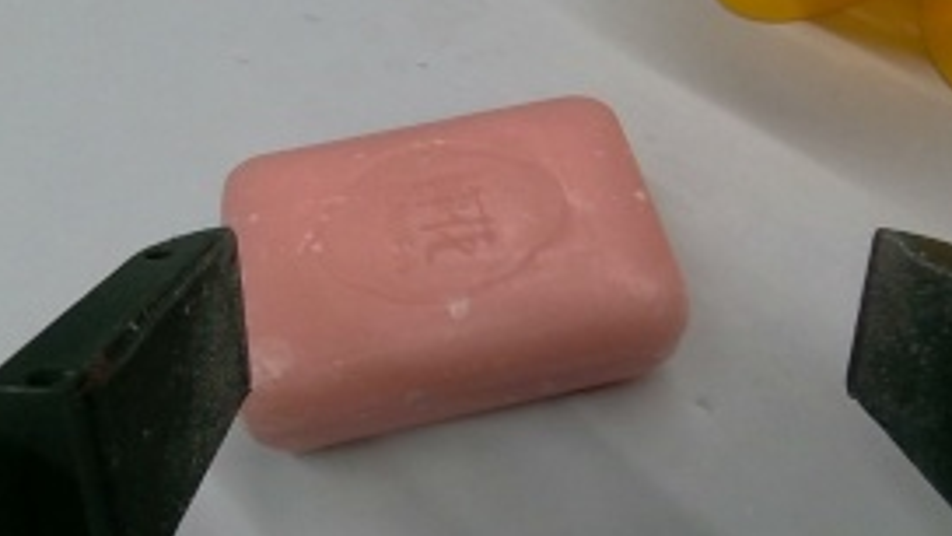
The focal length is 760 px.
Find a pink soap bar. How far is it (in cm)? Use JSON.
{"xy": [463, 278], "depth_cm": 12.5}
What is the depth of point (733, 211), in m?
0.16
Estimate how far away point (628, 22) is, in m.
0.20
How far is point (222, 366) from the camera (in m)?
0.09
